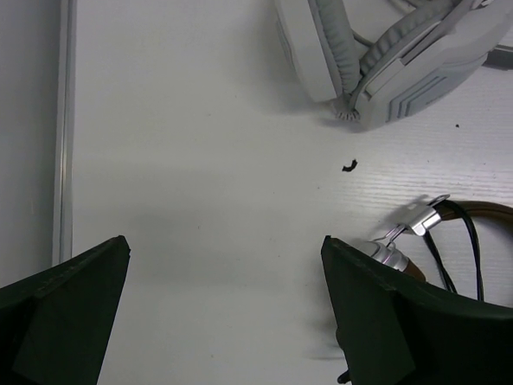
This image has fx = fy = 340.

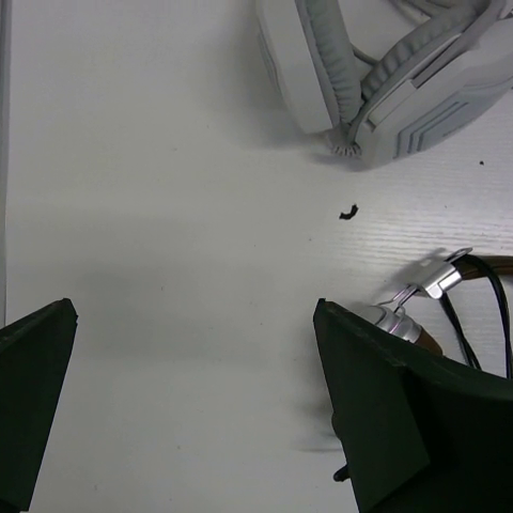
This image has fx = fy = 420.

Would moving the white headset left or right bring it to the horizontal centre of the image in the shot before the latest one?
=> left
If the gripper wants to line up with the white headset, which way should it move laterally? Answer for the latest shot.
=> right
